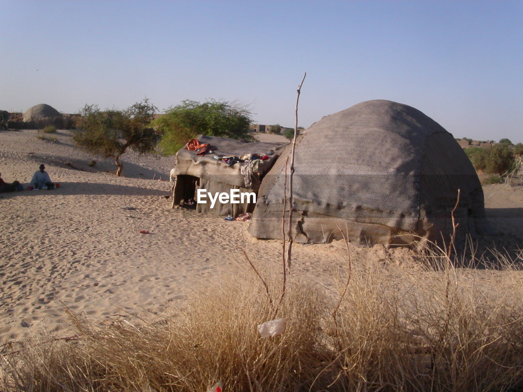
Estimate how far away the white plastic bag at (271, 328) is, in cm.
274.2
